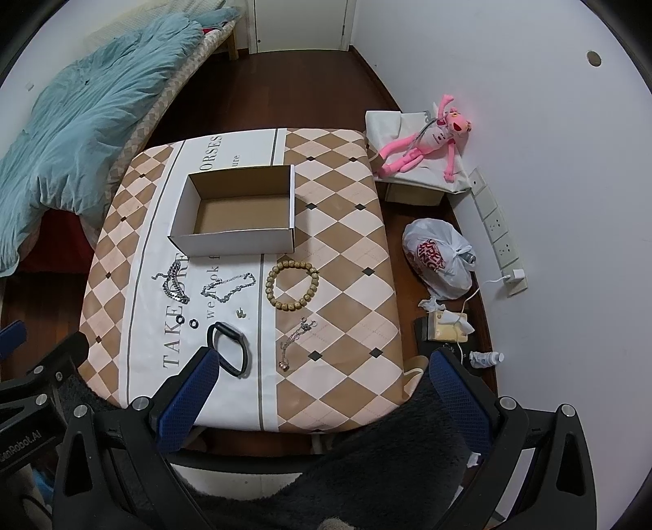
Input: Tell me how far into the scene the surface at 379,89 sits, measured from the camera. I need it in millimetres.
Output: Approx. 1305 millimetres.
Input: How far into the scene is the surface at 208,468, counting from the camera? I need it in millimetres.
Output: Approx. 275 millimetres.
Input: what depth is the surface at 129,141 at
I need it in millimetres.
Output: Approx. 473 millimetres.
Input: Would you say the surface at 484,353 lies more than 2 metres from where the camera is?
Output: No.
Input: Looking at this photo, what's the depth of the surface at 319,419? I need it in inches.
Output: Approx. 11.6 inches.
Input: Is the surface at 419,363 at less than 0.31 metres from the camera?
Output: No.
